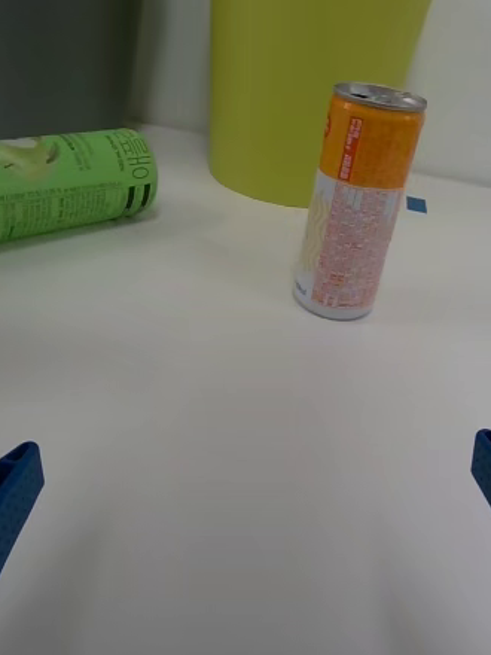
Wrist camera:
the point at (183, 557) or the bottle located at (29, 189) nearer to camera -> It looks like the point at (183, 557) is nearer.
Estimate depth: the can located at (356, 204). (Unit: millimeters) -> The camera is 316 mm from the can located at (356, 204).
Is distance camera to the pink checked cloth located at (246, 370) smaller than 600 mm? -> I can't tell, because I don't see any pink checked cloth.
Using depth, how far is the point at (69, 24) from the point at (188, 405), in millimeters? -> About 367 mm.
